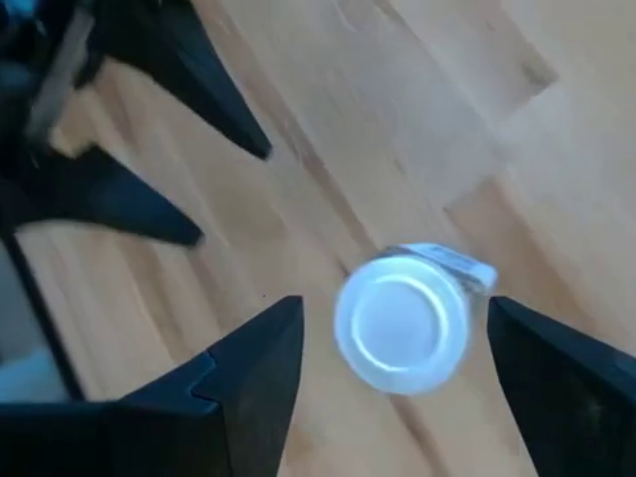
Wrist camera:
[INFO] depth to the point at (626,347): 7.7 inches.
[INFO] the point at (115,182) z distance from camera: 8.5 inches.
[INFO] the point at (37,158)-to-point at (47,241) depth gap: 7.5 inches.
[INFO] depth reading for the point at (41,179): 7.7 inches.
